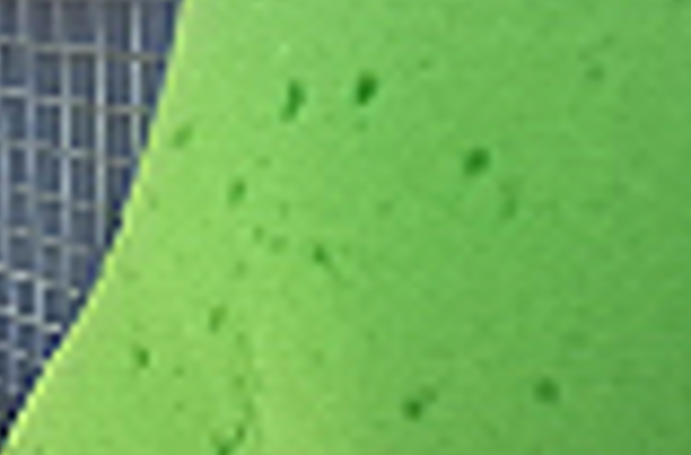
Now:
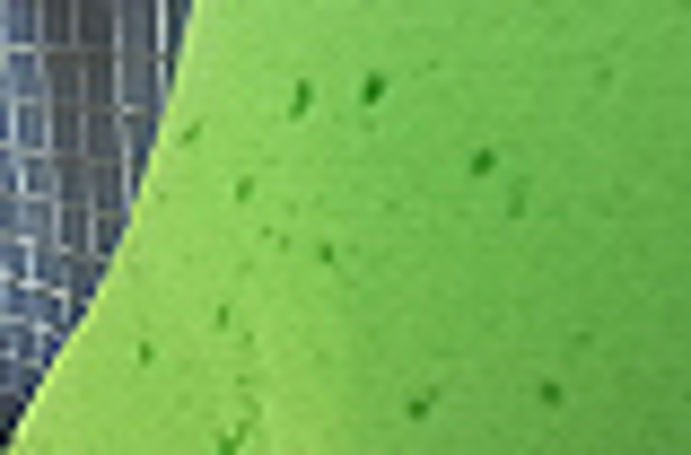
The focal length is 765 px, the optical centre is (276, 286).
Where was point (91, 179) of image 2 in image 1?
[104, 226]
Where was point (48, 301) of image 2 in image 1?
[54, 340]
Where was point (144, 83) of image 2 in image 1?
hidden
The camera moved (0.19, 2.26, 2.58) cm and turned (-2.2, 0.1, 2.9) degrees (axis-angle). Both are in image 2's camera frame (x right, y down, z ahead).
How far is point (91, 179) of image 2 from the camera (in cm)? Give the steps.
Match in image 1: (104, 226)
Lens distortion: small
Corrected for the turn = (104, 226) rotated by (2.2, -0.1, -2.9) degrees = (98, 205)
Disparity in y = 205 - 179 = 26 px
Pixels from centre = 205 - 286 = -81 px
Depth = (focal length * move down - pixels from centre * move ahead) / disparity = (765 * 2.26 - (-81) * 2.58) / 26 = (1728.9 - (-208.98)) / 26 = 1937.88 / 26 = 74.5 cm
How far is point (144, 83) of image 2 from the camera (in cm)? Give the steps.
Match in image 1: hidden, so can't triangulate
Estimated depth ≈ 67.2 cm
